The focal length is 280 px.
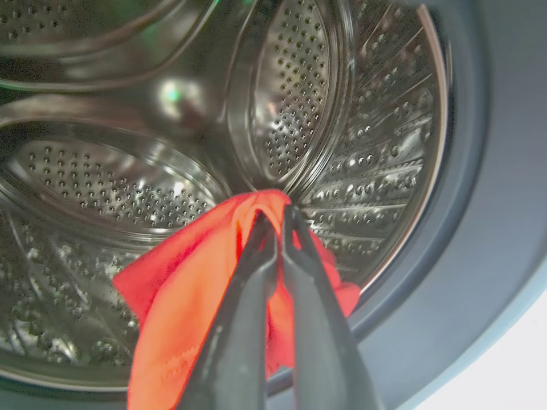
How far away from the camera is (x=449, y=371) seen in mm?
191

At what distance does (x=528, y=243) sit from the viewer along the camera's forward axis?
6.20 inches

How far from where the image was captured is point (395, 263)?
26.1 cm

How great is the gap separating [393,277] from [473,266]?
0.246ft

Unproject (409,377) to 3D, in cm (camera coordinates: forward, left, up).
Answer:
(20.6, -10.1, -12.9)

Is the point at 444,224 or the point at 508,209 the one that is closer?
the point at 508,209

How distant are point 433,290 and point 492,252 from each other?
0.189 feet

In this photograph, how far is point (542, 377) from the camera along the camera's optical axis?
21.6cm

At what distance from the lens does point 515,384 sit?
226 mm

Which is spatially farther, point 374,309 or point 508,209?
point 374,309

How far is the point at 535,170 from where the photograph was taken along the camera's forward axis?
14.3 cm

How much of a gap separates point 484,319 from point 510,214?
0.244 feet

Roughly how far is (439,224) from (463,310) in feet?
0.218

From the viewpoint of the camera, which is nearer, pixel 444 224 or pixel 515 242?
pixel 515 242

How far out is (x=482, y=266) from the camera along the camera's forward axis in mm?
188

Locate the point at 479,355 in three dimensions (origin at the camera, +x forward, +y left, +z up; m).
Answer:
(0.186, -0.141, -0.104)

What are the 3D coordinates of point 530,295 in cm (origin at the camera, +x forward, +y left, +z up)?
(16.1, -15.5, -5.5)

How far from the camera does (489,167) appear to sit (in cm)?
17.5

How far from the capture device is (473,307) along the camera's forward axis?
19.1 centimetres

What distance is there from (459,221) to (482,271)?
1.53 inches

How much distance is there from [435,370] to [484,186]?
135 millimetres
